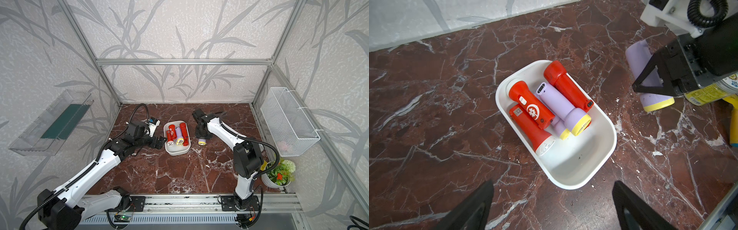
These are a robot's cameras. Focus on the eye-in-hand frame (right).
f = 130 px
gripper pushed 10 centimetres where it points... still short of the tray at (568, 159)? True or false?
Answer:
True
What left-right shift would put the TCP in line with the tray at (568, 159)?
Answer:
Right: 3.7 centimetres
